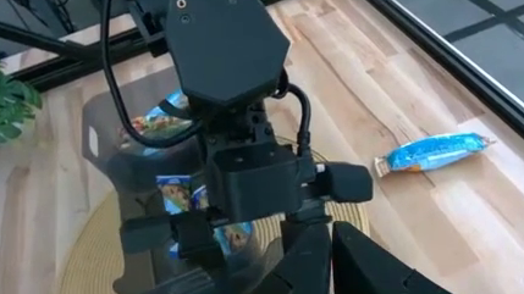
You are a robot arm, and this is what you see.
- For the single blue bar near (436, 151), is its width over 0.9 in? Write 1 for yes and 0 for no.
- 1
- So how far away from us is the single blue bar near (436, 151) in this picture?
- 0.46 m.
